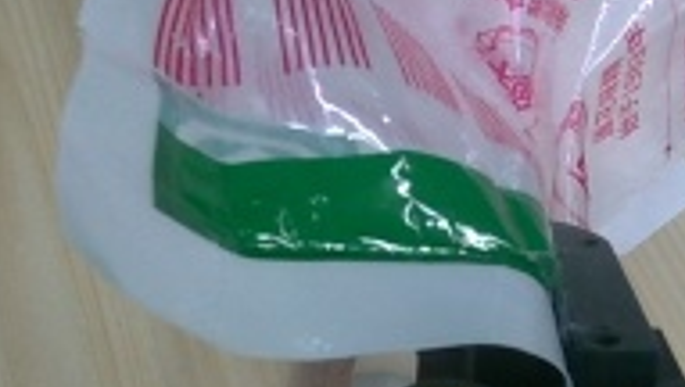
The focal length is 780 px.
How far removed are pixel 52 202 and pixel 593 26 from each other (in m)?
0.179

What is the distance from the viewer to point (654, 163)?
15.1 centimetres

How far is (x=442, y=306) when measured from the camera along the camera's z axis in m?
0.085

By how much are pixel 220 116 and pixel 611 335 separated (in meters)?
0.051

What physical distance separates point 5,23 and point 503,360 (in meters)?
0.259

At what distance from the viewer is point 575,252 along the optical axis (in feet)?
0.376

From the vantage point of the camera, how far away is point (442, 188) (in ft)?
0.300

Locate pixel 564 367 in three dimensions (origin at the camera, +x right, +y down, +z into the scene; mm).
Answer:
(24, 19, 81)

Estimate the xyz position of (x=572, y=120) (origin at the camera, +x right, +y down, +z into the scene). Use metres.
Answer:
(0.044, -0.014, 0.146)

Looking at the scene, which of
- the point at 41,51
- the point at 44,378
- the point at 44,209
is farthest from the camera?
the point at 41,51

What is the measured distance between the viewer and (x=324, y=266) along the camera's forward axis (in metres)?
0.086

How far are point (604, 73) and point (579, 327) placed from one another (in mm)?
79

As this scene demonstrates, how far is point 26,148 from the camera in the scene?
0.266m

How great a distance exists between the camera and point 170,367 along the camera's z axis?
9.26 inches

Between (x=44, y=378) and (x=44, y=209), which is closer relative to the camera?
(x=44, y=378)

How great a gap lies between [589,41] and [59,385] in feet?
0.554

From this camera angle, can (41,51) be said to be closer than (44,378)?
No

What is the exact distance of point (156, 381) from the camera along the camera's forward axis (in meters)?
0.232

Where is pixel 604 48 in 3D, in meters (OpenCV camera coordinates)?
(0.051, -0.028, 0.148)

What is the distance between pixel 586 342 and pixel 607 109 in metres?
0.078

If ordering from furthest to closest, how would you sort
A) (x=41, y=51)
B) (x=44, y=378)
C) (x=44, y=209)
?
1. (x=41, y=51)
2. (x=44, y=209)
3. (x=44, y=378)

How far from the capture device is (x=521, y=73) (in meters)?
0.148
